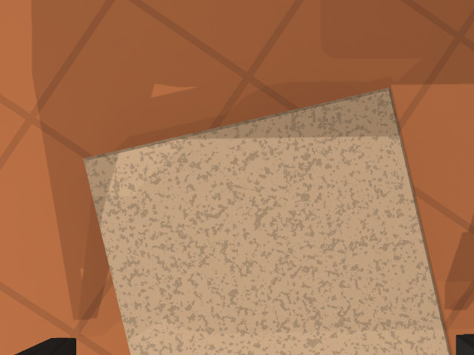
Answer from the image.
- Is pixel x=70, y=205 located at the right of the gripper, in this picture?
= No.
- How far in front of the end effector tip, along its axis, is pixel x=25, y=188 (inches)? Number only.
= 0.5
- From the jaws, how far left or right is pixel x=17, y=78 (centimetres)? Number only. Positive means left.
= 7.3
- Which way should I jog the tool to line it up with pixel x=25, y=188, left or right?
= left
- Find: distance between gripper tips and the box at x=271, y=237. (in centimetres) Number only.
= 3.4
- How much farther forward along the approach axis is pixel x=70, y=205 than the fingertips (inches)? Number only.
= 0.5
